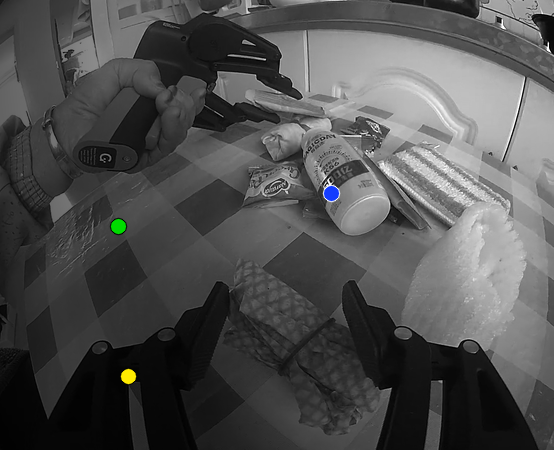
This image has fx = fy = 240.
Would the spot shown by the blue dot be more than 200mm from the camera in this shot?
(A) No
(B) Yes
A
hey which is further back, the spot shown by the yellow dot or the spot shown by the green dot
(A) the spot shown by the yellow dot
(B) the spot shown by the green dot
B
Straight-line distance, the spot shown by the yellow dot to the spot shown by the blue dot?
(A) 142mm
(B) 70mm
A
